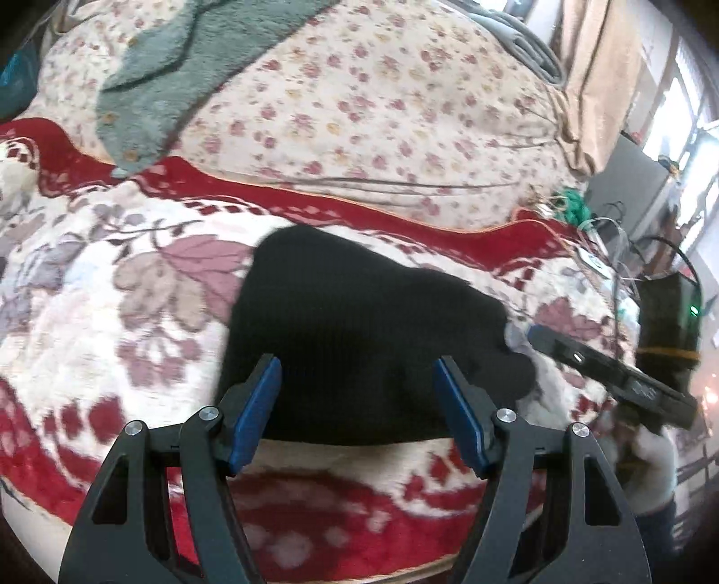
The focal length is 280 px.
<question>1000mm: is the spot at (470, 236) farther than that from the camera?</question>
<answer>No.</answer>
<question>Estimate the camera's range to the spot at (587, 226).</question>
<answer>555mm.</answer>
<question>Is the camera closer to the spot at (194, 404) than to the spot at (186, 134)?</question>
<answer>Yes.</answer>
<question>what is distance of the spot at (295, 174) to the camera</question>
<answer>438mm.</answer>
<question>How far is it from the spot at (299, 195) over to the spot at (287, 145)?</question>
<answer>95mm.</answer>
